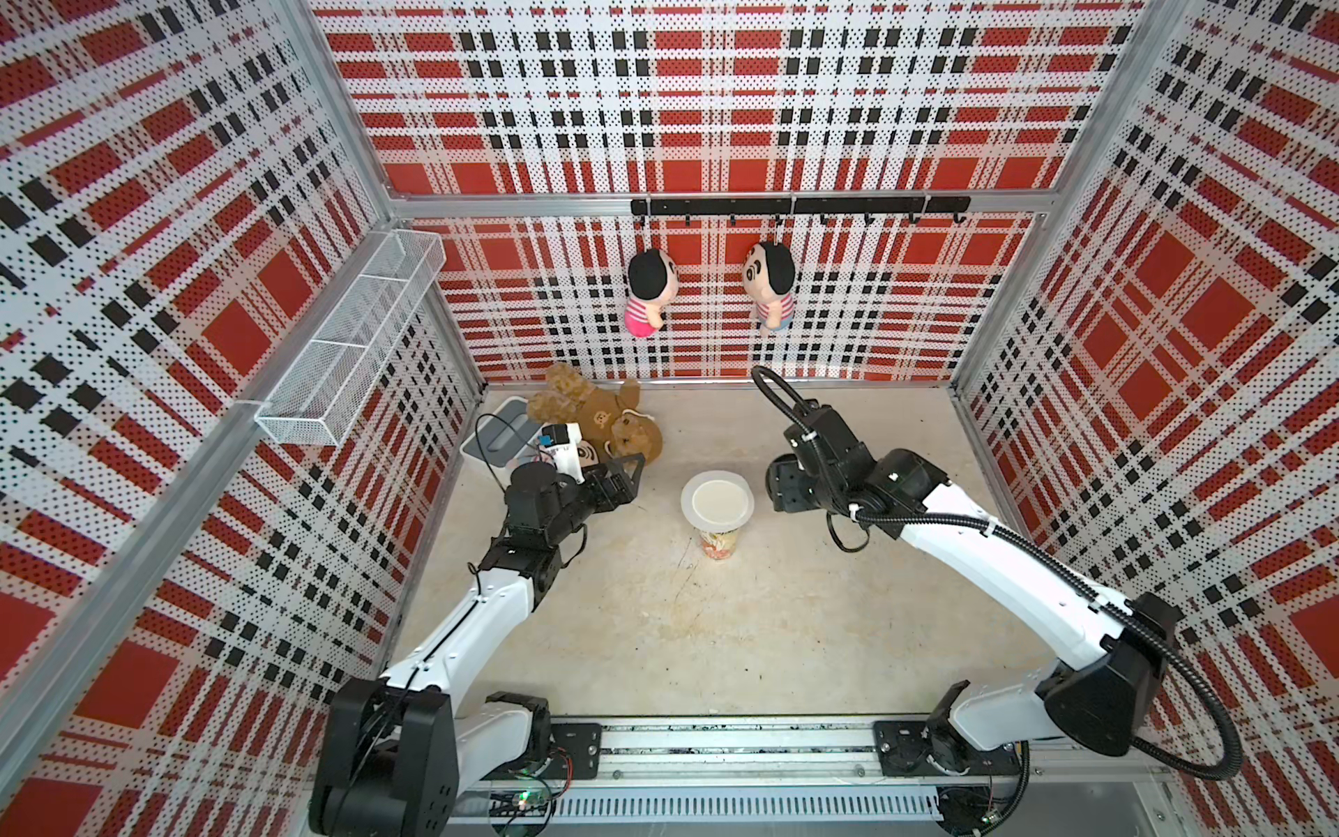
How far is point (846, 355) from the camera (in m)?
1.250
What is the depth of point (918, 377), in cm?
127.4
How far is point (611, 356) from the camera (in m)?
1.249
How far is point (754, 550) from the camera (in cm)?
96.5
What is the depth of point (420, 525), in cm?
104.3
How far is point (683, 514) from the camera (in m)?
0.818
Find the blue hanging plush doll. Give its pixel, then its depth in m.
(768, 267), 0.934 m
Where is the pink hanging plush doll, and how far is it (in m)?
(652, 279), 0.945 m
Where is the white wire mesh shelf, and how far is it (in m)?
(392, 280), 0.836 m
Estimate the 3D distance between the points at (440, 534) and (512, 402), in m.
0.315
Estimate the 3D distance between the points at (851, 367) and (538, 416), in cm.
75.4
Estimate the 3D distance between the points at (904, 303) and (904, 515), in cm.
76.9
